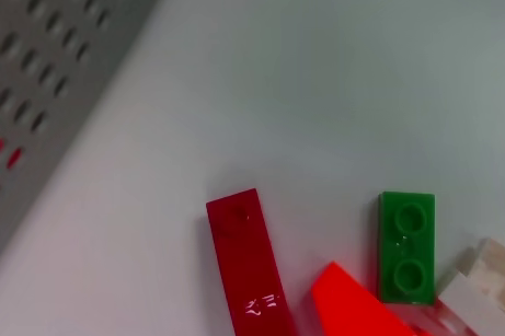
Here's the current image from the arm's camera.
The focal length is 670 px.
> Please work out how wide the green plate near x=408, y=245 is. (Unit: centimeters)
Close to 1.6 centimeters.
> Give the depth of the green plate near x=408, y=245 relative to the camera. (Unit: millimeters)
That's 190 millimeters.
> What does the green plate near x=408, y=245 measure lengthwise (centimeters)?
Somewhere around 3.0 centimeters.
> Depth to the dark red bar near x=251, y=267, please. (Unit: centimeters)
The dark red bar near x=251, y=267 sits about 18.4 centimeters away.
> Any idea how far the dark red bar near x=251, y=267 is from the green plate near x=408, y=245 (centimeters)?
Estimated: 4.4 centimeters.
